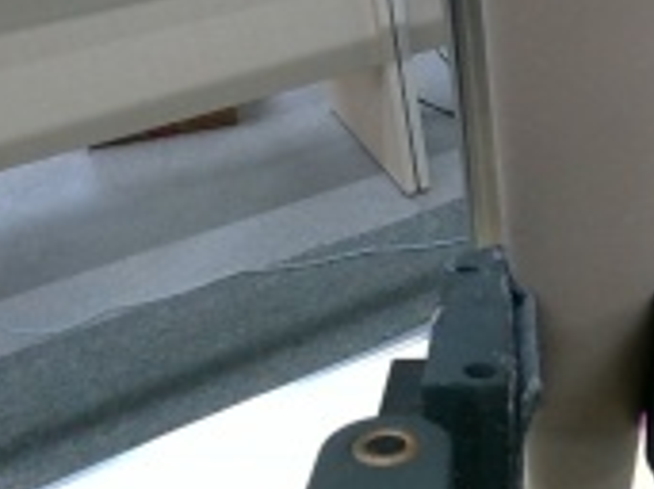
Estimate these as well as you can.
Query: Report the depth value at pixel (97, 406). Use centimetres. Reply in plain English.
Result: The distance from the camera to pixel (97, 406) is 152.8 cm.
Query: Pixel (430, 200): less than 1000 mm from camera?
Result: No.
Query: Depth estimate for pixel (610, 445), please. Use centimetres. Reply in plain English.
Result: The range from the camera to pixel (610, 445) is 10.9 cm.
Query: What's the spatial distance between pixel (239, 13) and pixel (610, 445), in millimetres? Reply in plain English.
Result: The straight-line distance between pixel (239, 13) and pixel (610, 445) is 1553 mm.
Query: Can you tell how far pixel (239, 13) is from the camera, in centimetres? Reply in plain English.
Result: From the viewpoint of this photo, pixel (239, 13) is 158.4 cm away.
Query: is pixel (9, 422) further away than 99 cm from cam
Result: Yes.
